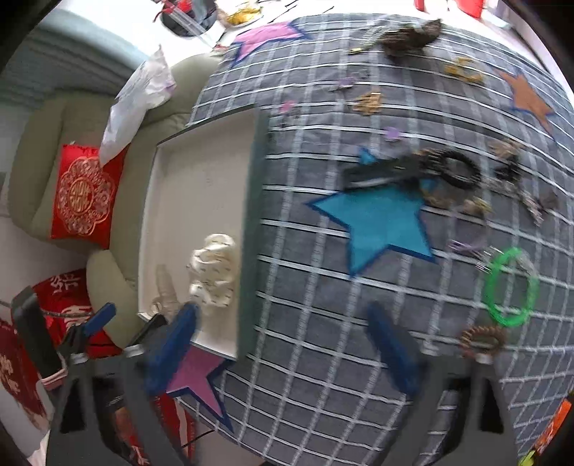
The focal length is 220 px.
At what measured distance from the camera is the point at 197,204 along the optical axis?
0.284m

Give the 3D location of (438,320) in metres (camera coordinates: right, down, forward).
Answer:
(0.147, 0.071, 0.159)

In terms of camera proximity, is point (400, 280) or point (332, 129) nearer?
point (400, 280)

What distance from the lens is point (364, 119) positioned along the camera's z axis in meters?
0.204

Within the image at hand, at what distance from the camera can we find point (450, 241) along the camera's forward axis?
6.35 inches

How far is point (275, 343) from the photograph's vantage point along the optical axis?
0.224 m

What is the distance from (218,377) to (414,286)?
264 millimetres

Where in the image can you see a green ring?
(511, 286)

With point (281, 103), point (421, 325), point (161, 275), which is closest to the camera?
point (421, 325)

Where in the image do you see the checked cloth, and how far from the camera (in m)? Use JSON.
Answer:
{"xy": [323, 322], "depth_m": 0.206}

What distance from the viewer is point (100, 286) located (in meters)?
0.572

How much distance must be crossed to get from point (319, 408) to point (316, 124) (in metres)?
0.324

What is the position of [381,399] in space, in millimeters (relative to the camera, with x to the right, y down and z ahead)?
(105, 161, 169)

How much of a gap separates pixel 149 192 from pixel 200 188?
0.108 m

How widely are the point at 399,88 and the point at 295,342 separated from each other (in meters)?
0.319

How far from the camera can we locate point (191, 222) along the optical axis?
28.6 cm

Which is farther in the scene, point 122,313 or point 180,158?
point 122,313

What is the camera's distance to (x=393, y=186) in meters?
0.188

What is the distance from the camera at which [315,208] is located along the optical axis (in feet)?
0.721
